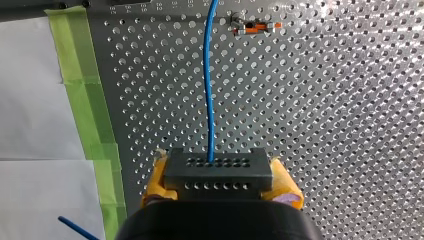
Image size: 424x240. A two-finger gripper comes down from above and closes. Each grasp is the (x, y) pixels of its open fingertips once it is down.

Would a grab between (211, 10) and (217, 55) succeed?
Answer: No

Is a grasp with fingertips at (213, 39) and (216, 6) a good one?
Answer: No

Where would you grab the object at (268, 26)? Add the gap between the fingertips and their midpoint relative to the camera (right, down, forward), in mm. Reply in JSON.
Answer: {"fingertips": [[252, 7], [253, 43]], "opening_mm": 30, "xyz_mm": [35, -90, 267]}

